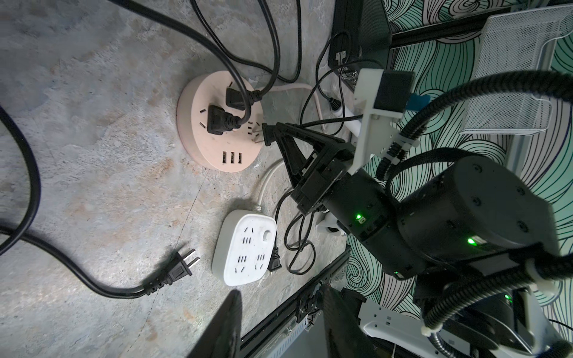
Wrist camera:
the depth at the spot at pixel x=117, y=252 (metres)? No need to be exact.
0.19 metres
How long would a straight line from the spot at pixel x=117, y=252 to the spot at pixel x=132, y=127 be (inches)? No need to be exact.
4 inches
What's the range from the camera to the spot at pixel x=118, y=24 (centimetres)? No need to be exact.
17 centimetres
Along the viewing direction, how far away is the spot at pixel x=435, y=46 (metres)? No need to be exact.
0.64 metres
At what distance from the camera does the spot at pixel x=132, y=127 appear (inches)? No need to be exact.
7 inches
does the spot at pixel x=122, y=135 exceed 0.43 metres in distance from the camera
nope
